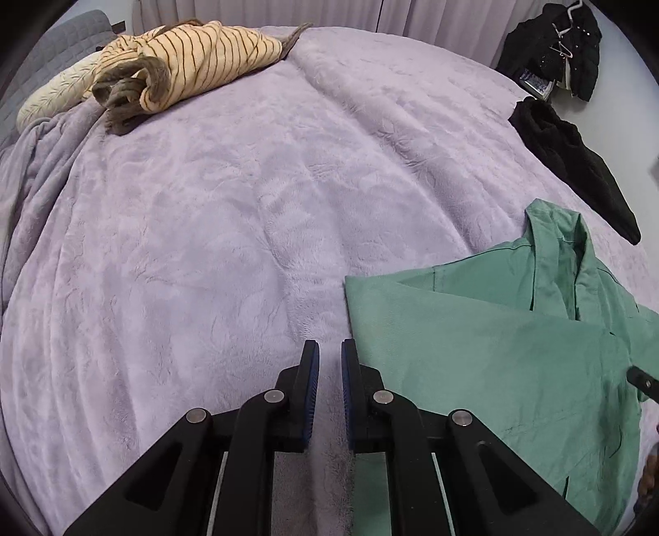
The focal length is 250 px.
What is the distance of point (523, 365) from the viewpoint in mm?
158

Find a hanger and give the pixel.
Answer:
[562, 48]

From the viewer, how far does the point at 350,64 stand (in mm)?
396

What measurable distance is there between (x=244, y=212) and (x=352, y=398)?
0.179 m

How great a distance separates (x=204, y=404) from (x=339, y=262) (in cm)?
13.8

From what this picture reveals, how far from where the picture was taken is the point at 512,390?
0.149 m

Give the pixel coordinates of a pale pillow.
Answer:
[53, 98]

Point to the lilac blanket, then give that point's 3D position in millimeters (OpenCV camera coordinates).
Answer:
[206, 247], at (-103, -27, 191)

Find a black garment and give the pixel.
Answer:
(576, 165)

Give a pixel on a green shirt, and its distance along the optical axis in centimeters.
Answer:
(494, 350), 16.0 centimeters

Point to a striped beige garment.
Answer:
(197, 61)

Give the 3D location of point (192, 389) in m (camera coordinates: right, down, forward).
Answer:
(-0.095, 0.074, 0.144)

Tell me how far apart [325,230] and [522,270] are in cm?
18.9

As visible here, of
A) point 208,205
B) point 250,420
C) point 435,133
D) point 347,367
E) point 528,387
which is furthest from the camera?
point 435,133

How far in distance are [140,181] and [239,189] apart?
0.148 metres

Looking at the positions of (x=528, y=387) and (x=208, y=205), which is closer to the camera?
(x=528, y=387)

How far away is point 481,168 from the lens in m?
0.264

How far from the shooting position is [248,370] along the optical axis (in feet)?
0.504

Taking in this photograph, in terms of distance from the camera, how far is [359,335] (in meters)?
0.161

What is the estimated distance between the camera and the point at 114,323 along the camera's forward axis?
15.5 cm

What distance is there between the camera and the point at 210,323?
165mm

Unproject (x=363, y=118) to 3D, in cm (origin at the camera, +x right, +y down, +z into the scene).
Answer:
(4.0, -20.8, 27.8)

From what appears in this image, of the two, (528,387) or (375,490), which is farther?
(528,387)
